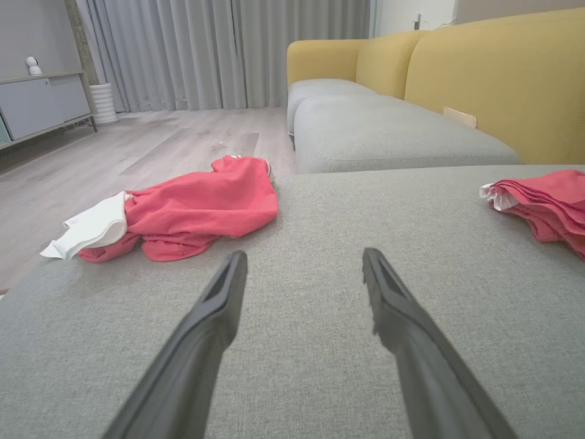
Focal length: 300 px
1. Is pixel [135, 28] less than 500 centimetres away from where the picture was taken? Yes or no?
yes
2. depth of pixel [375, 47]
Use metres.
2.108 metres
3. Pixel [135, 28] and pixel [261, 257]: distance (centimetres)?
412.5 centimetres
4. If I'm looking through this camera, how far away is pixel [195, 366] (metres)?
0.065 metres
